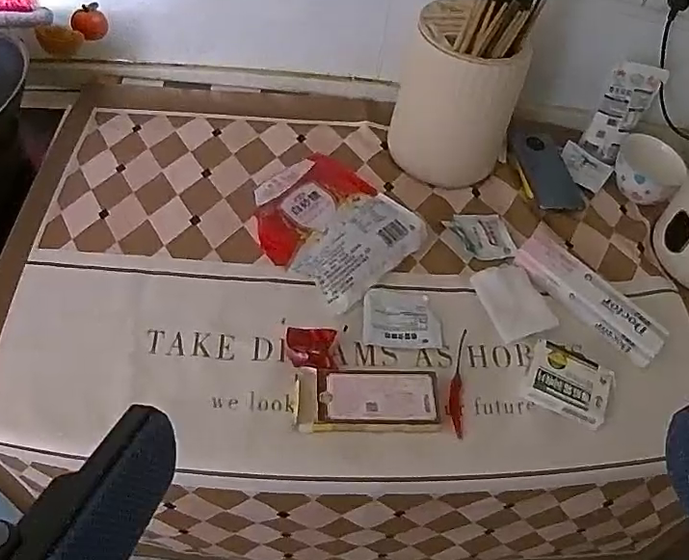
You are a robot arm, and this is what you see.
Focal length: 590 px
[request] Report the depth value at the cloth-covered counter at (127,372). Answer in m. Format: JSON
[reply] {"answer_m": 0.545}
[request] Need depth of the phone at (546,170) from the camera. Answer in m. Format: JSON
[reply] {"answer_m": 0.778}
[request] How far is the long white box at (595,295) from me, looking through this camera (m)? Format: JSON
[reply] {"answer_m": 0.634}
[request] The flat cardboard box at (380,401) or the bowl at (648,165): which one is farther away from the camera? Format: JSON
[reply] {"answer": "bowl"}
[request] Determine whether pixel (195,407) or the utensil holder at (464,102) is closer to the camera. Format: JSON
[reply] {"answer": "pixel (195,407)"}
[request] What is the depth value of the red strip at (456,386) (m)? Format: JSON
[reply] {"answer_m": 0.574}
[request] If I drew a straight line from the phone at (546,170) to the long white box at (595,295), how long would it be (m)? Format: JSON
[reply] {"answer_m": 0.228}
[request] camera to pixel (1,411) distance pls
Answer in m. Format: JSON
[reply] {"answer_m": 0.498}
